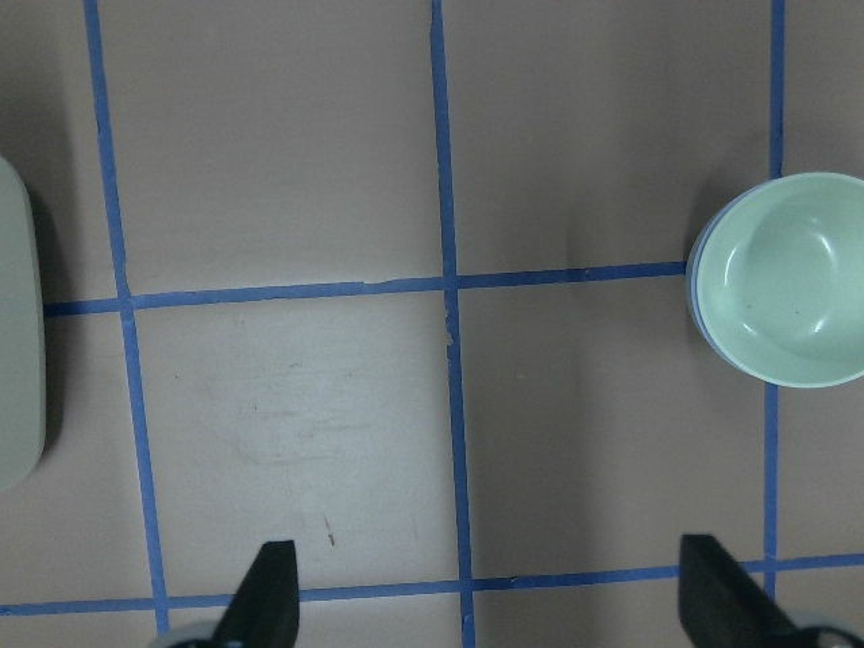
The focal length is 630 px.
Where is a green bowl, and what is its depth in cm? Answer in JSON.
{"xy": [775, 266], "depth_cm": 45.2}
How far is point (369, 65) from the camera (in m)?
0.445
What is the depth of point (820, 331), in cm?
45.2
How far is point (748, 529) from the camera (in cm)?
49.1
